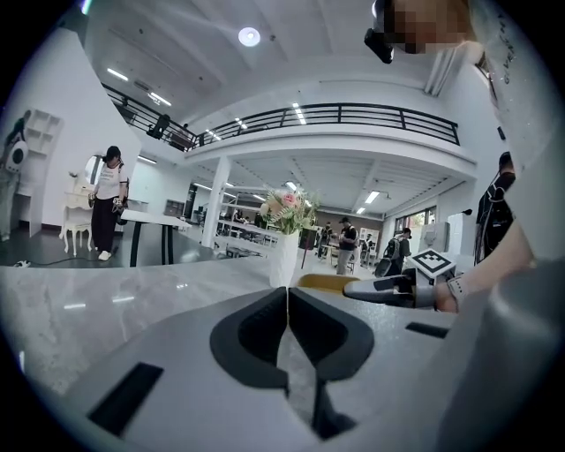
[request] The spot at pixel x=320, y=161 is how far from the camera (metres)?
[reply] 2.89
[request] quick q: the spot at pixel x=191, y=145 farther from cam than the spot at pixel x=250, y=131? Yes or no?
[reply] Yes.
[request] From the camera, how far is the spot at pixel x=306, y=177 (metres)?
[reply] 3.98
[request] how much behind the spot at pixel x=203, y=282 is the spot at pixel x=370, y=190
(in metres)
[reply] 3.24
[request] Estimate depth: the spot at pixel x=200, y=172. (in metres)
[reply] 4.77
